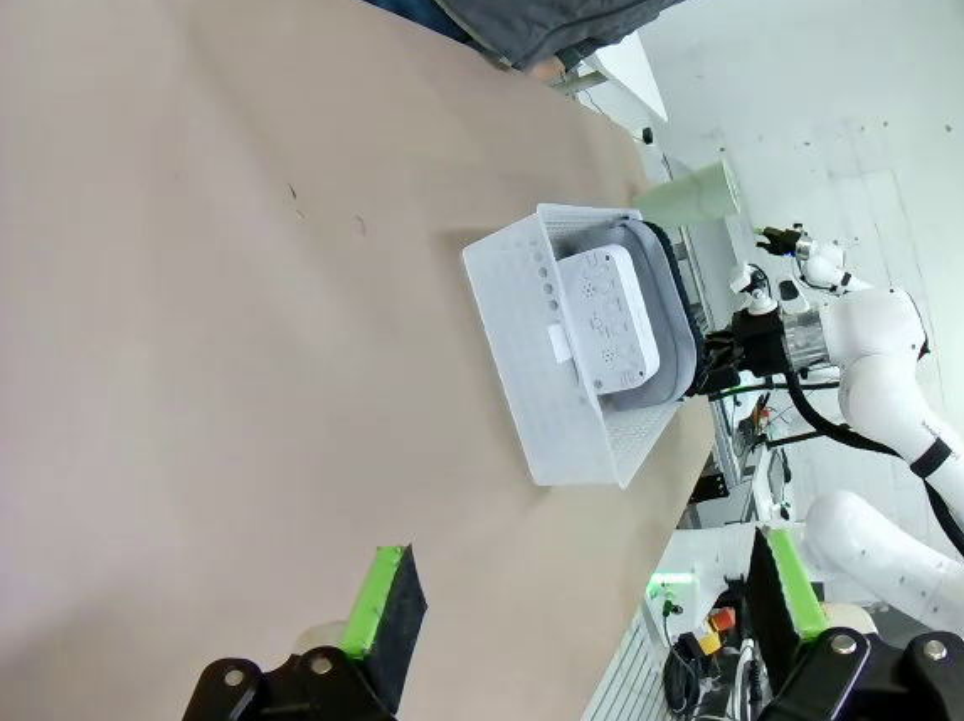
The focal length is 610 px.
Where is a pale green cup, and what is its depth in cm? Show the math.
Pixel: (690, 199)
Opposite edges: (678, 178), (695, 224)
Size in pixels = sqrt((695 - 678)^2 + (224 - 178)^2) = 49 px
True size: about 7.5 cm
Depth = focal length * true size / size in pixels = 610 * 7.5 / 49 = 93.4 cm
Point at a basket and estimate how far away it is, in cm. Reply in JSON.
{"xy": [524, 326], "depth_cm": 44.0}
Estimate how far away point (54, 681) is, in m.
0.142
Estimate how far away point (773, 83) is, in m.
2.786
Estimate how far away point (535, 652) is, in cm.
41.6
